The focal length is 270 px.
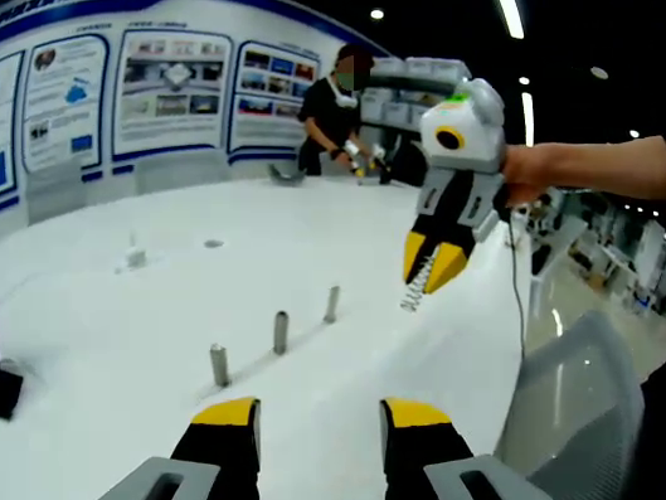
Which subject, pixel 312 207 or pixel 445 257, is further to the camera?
pixel 312 207

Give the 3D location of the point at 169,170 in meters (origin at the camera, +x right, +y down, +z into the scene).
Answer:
(-0.638, -0.332, 0.887)

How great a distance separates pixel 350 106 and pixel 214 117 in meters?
1.200

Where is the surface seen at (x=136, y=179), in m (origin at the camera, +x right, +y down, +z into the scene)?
(-0.736, -0.291, 0.794)

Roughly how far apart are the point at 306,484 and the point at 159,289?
0.349 m

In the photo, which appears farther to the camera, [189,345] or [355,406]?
[189,345]

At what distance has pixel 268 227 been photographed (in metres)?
0.652

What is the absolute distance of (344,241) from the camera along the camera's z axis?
645mm

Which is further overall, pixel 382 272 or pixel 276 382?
pixel 382 272

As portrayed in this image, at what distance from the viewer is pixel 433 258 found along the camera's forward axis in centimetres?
24.4

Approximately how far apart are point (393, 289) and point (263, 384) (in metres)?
0.303

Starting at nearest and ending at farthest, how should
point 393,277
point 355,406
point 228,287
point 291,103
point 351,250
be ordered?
1. point 355,406
2. point 228,287
3. point 393,277
4. point 351,250
5. point 291,103

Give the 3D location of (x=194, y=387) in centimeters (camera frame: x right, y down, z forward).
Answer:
(-14.3, 14.0, 22.3)

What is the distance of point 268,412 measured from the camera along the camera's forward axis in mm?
219

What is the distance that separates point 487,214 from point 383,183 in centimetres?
148.5

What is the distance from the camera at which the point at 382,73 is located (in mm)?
2221

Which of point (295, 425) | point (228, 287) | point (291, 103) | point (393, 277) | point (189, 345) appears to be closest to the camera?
point (295, 425)

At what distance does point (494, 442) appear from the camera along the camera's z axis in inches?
7.93

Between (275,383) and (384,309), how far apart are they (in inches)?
8.76

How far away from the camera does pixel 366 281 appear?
1.602ft

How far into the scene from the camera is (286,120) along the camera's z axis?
7.905 ft

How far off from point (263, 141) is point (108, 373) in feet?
8.097

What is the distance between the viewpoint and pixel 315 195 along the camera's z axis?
103.0cm
